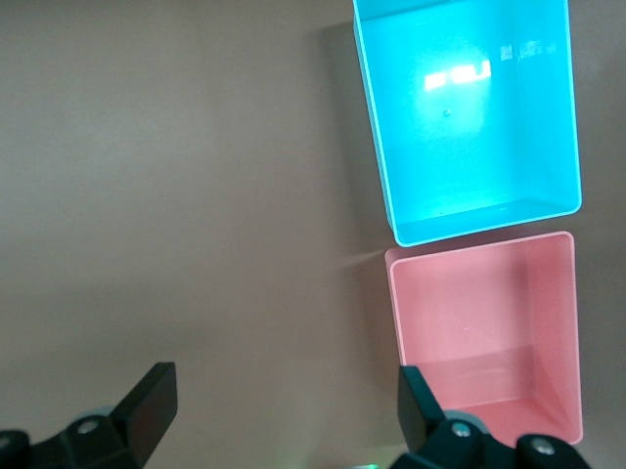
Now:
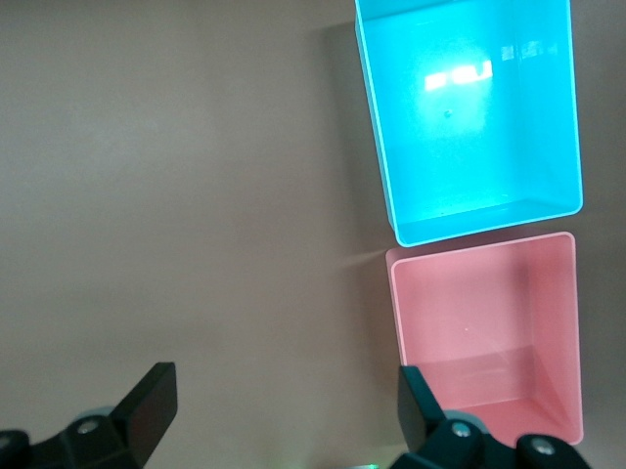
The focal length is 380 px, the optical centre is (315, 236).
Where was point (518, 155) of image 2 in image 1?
[517, 155]
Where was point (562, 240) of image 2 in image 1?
[561, 240]
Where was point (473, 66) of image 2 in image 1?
[472, 66]
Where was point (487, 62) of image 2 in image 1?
[486, 61]
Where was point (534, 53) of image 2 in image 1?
[533, 52]
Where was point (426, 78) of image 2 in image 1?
[426, 78]
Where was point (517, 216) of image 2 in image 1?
[516, 216]
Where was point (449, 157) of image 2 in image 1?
[448, 157]
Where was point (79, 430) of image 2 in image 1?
on the gripper
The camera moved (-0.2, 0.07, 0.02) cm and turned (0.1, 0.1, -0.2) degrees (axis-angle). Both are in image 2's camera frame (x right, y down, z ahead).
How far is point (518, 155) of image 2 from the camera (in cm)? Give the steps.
Same point in image 1: (517, 155)
Lens distortion: small
Corrected for the turn = (517, 155) rotated by (-0.1, -0.1, 0.2) degrees = (516, 156)
Parallax in x = 516 - 518 = -2 px, too small to triangulate
Depth by eye: about 55.1 cm
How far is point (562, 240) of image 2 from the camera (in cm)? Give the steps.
Same point in image 1: (561, 240)
Lens distortion: small
Corrected for the turn = (561, 240) rotated by (-0.1, -0.1, 0.2) degrees = (560, 242)
Parallax in x = 560 - 562 = -2 px, too small to triangulate
Depth by eye: about 50.5 cm
